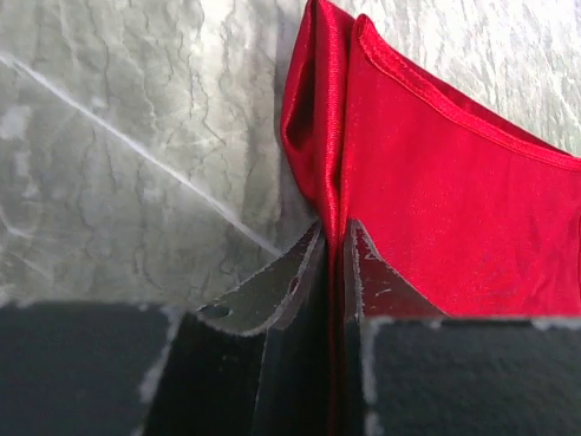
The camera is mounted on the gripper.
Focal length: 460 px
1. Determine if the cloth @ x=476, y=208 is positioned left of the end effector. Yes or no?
no
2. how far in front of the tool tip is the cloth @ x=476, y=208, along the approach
0.04m more.
